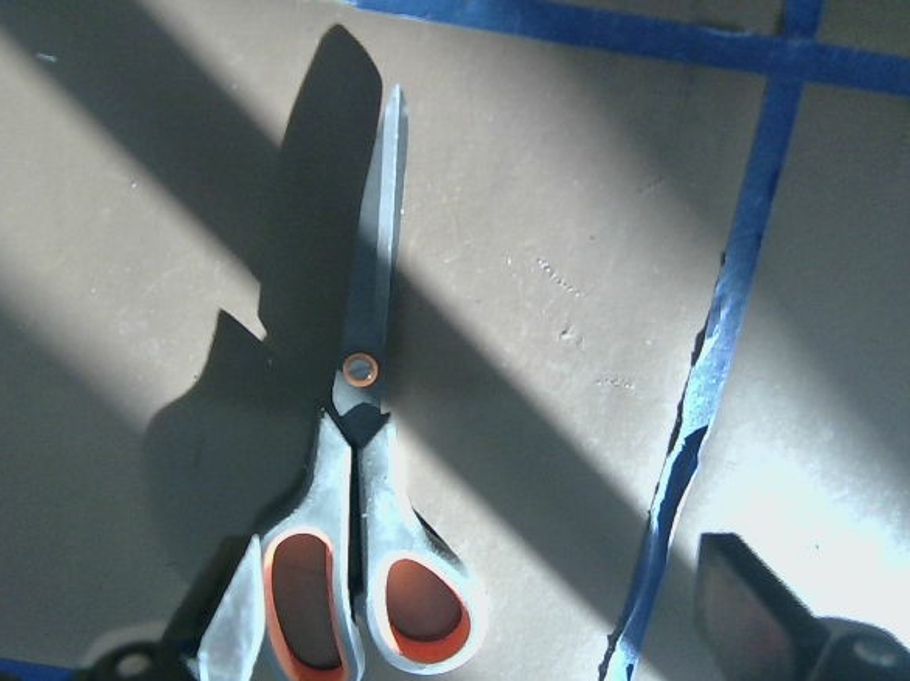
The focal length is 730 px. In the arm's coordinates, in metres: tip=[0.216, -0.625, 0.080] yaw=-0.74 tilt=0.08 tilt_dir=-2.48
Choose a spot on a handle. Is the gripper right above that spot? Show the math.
Handle: at (424, 601)
Spot straight below the gripper: (469, 426)
Offset right in the picture ≈ -0.015 m
Offset up in the picture ≈ -0.059 m
Picture right, in the arm's axes = (cos(yaw), sin(yaw)) = (cos(-0.74), sin(-0.74)) = (0.738, -0.674)
Picture up, in the arm's axes = (-sin(yaw), cos(yaw)) = (0.674, 0.738)
Move = offset right × picture right + offset up × picture up = -0.015 × (0.738, -0.674) + (-0.059) × (0.674, 0.738) = (-0.051, -0.033) m
Goal = tip + move = (0.216, -0.625) + (-0.051, -0.033) = (0.165, -0.658) m
Distance to move = √((-0.051)² + (-0.033)²) = 0.061 m
Lined up (within 0.02 m)? 0.061 ≥ 0.02, so no
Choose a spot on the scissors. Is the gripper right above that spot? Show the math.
Scissors: at (353, 543)
Spot straight below the gripper: (469, 426)
Offset right in the picture ≈ -0.038 m
Offset up in the picture ≈ -0.037 m
Picture right, in the arm's axes = (cos(yaw), sin(yaw)) = (cos(-0.74), sin(-0.74)) = (0.738, -0.674)
Picture up, in the arm's axes = (-sin(yaw), cos(yaw)) = (0.674, 0.738)
Move = offset right × picture right + offset up × picture up = -0.038 × (0.738, -0.674) + (-0.037) × (0.674, 0.738) = (-0.053, -0.002) m
Goal = tip + move = (0.216, -0.625) + (-0.053, -0.002) = (0.163, -0.627) m
Distance to move = √((-0.053)² + (-0.002)²) = 0.053 m
Lined up (within 0.02 m)? 0.053 ≥ 0.02, so no
